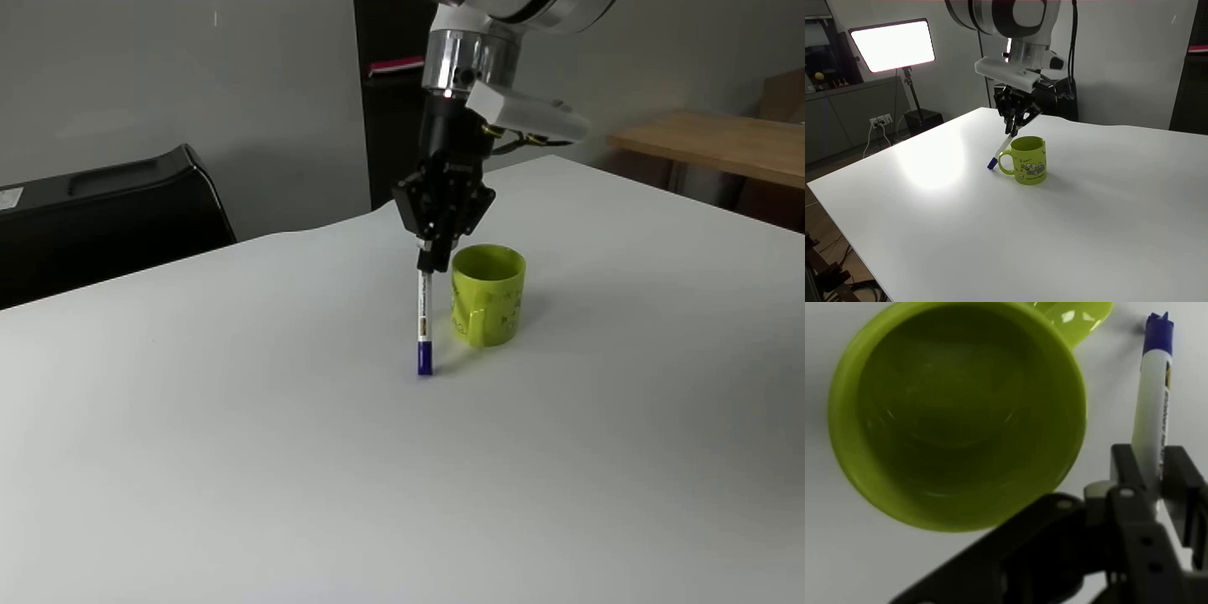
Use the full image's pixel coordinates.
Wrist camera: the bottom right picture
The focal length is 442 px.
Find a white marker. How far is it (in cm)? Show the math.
Pixel: (1152, 398)
Opposite edges: (1137, 400), (1168, 404)
Size in the image = sqrt((1168 - 1137)**2 + (404 - 400)**2) = 31 px
True size ~ 1.3 cm
Distance = focal length * true size / size in the image = 442 * 1.3 / 31 = 18.5 cm
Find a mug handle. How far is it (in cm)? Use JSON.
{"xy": [1077, 305], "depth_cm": 16.2}
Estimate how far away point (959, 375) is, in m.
0.217
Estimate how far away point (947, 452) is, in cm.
21.9
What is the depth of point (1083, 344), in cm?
24.6
